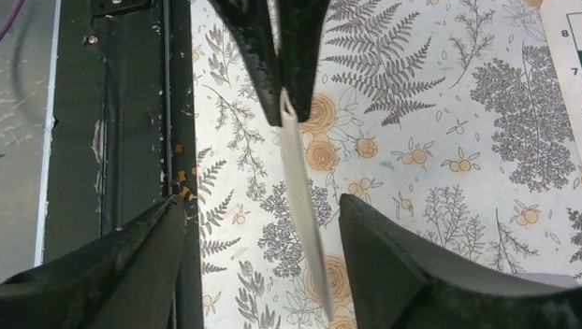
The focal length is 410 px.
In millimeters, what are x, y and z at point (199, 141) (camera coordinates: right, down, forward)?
(-87, -22, 377)

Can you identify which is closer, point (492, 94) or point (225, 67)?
point (492, 94)

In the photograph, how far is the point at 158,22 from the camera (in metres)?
0.42

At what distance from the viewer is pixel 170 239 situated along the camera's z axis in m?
0.13

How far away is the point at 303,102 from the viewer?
117 millimetres

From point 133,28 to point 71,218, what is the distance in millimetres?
208

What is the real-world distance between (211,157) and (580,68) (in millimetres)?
328

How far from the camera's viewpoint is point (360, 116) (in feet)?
1.20

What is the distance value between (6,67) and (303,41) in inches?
18.45

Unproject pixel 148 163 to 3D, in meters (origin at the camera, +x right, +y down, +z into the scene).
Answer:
(-0.136, -0.001, 0.377)

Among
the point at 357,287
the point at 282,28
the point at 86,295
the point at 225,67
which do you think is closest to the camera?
the point at 86,295

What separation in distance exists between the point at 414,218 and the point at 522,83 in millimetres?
151

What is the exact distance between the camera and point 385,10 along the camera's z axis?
0.39 meters

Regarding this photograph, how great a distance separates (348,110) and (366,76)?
1.50 inches

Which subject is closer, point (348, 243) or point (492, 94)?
point (348, 243)

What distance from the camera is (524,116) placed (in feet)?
1.15

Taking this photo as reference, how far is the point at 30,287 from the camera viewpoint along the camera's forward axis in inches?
2.52

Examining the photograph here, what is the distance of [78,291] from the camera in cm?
6.6

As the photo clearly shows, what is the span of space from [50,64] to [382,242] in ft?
1.47

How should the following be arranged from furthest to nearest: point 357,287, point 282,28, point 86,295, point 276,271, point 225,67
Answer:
point 225,67
point 276,271
point 357,287
point 282,28
point 86,295

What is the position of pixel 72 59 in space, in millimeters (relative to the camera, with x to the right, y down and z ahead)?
(-236, -114, 417)

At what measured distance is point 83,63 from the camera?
1.357 feet
